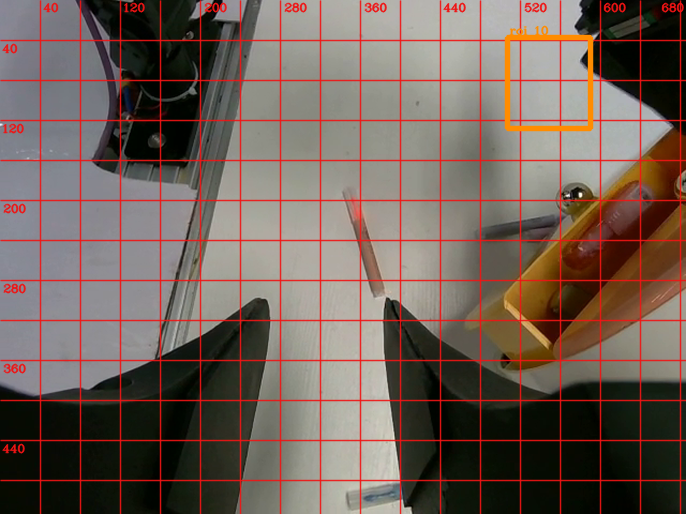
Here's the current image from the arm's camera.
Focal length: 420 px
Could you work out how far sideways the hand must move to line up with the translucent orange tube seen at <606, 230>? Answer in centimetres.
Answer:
19.3 centimeters to the right
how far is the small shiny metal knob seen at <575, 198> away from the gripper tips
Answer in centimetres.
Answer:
approximately 22.2 centimeters
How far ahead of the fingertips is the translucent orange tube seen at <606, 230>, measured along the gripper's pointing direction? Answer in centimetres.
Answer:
approximately 12.6 centimeters
